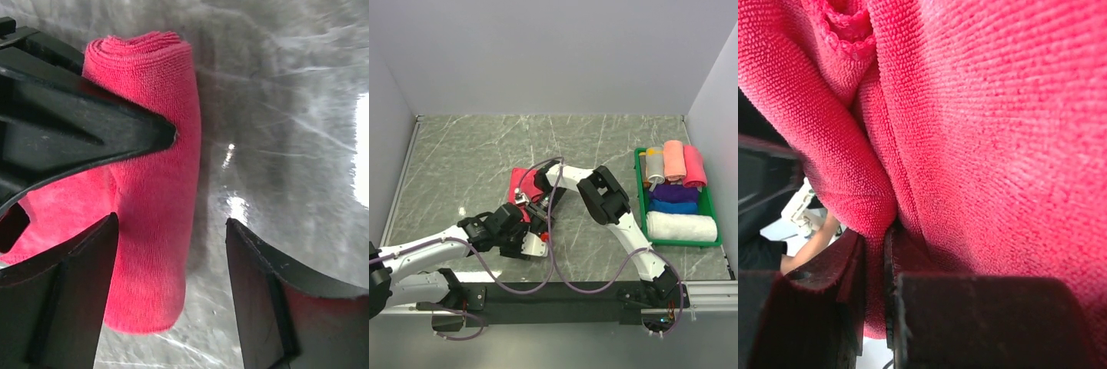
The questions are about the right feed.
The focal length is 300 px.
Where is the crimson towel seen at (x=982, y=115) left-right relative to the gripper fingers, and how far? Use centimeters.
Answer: Maybe 2.8 centimeters to the right.
